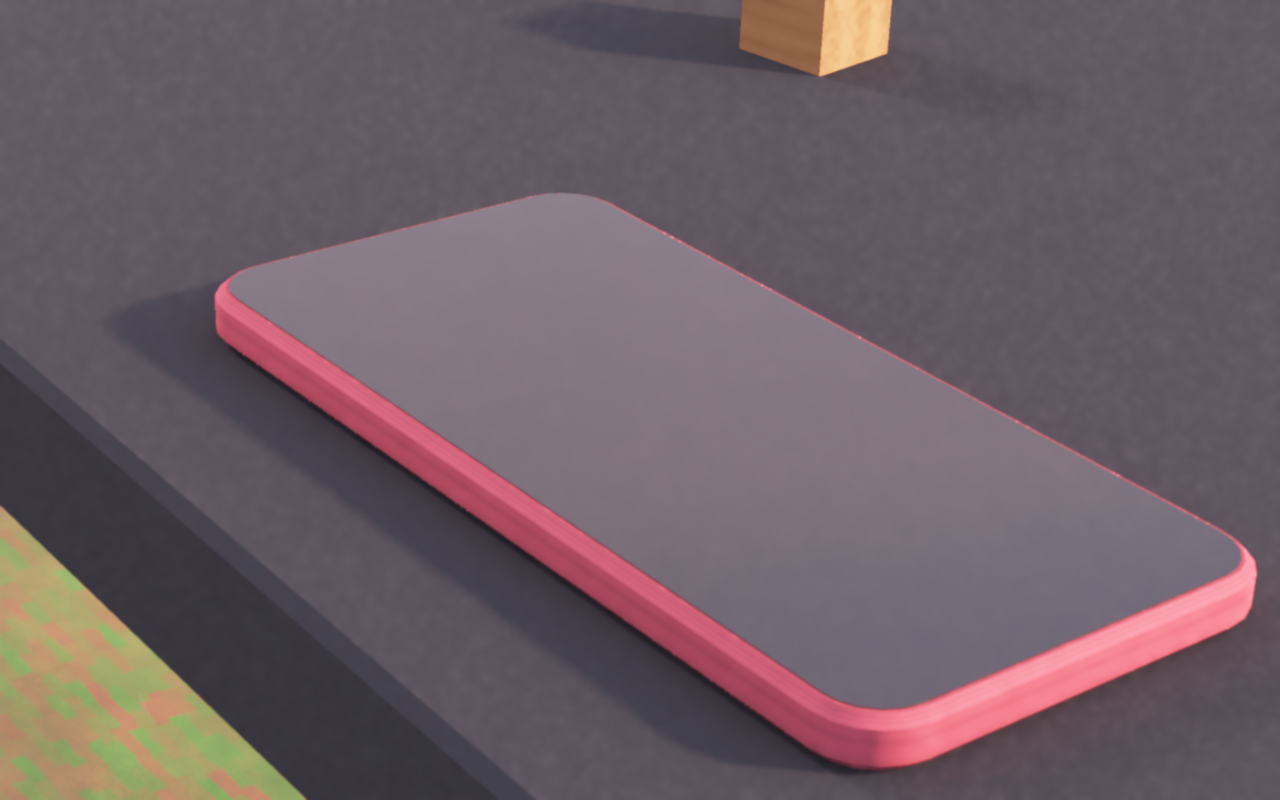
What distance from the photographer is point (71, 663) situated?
5.422 ft

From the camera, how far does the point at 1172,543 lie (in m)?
0.369

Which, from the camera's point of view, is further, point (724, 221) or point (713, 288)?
point (724, 221)

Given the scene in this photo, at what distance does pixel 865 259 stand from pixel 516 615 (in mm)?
130

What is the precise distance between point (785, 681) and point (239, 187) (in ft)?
0.607

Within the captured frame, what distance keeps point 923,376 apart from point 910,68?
0.156 m

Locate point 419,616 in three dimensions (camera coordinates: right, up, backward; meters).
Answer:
(-0.028, -0.028, -0.360)

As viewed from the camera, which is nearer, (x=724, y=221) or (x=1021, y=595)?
(x=1021, y=595)

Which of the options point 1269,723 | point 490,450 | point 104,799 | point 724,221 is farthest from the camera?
point 104,799

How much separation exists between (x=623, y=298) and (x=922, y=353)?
47 millimetres

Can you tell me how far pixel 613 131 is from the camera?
1.692 ft

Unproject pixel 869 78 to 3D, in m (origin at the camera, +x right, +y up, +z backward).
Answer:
(0.044, 0.062, -0.547)

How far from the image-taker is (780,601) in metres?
0.351

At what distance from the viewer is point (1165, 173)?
0.509 m

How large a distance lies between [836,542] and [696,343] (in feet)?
0.200

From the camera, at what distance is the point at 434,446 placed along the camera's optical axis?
0.386 metres

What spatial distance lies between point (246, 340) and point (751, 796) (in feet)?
0.426

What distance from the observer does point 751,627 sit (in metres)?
0.345

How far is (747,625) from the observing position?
13.59 inches

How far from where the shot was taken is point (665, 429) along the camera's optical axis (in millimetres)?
391

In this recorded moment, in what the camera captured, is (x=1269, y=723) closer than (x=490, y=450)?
Yes

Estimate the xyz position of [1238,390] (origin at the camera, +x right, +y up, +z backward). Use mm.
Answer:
(91, 1, -430)

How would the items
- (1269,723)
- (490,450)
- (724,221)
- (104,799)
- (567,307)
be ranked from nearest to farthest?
(1269,723) → (490,450) → (567,307) → (724,221) → (104,799)
